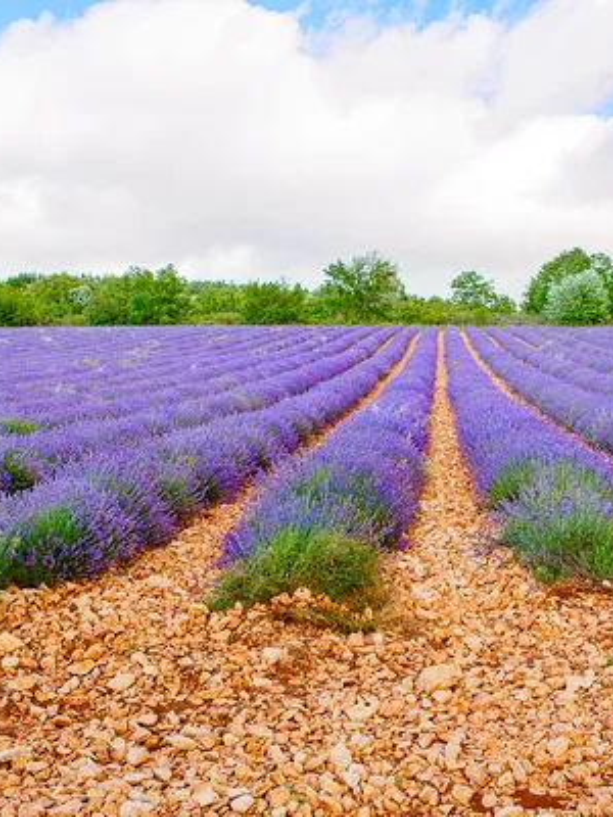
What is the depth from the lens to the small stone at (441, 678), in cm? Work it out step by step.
Edge pixels: (415, 683), (461, 674)
True span across the line of sight ≈ 18.1 cm
Span in the image = √((461 − 415)² + (683 − 674)²) = 47 px
Focal length ≈ 620 px
Distance = focal length × true span / span in the image = 620 × 18.1 / 47 = 238.8 cm
